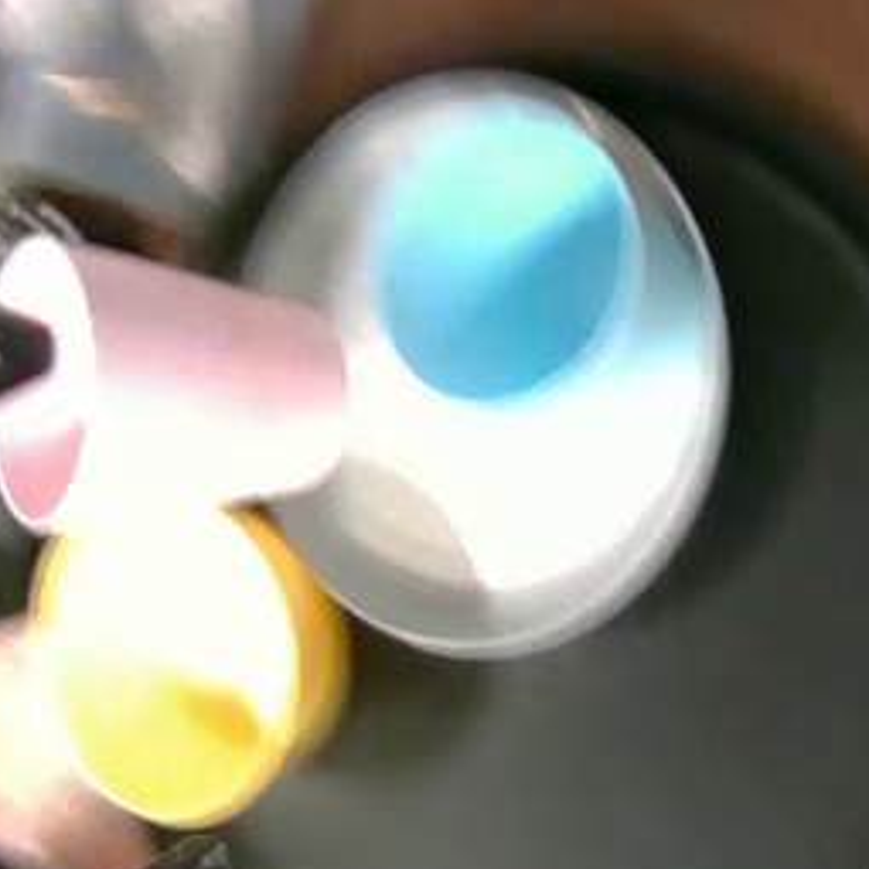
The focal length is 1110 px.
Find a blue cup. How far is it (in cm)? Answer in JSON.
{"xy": [502, 243], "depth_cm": 29.6}
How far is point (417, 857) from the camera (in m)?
0.405
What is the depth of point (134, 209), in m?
0.454
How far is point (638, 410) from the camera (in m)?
0.360
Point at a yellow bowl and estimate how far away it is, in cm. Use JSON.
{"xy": [192, 628], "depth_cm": 44.3}
